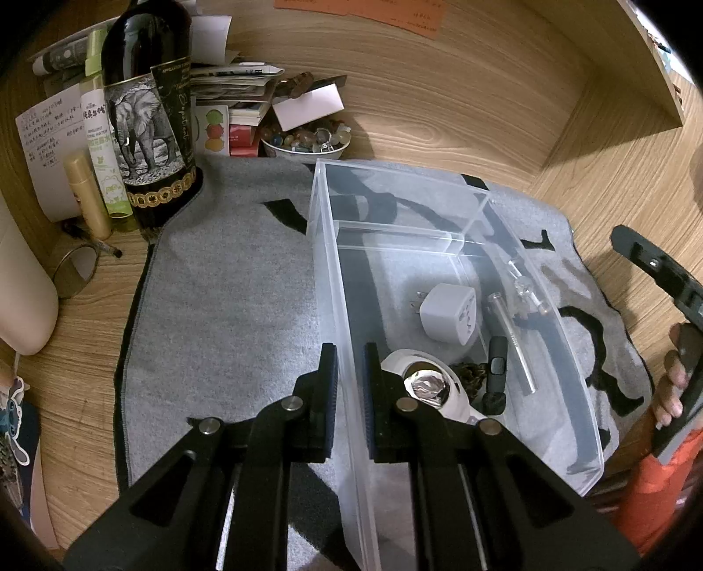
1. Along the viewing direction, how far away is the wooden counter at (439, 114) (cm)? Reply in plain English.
It's roughly 33.4 cm from the lens.
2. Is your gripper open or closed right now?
My gripper is open, with a gap between its jaws.
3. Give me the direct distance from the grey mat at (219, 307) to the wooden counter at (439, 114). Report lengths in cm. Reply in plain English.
Estimated: 38.8 cm.
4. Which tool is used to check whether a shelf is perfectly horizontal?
A spirit level
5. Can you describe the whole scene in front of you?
A clear plastic container holding a white plug, a roll of tape and a few other small items stands on a grey cloth with black markings, on a wooden surface. Behind it are a dark bottle with an elephant on its label, papers and a small bowl of assorted bits. At the right edge, a hand in an orange-red sleeve holds a black object.
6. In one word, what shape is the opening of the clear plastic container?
Rectangular
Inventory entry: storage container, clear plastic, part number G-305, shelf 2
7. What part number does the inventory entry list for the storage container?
G-305
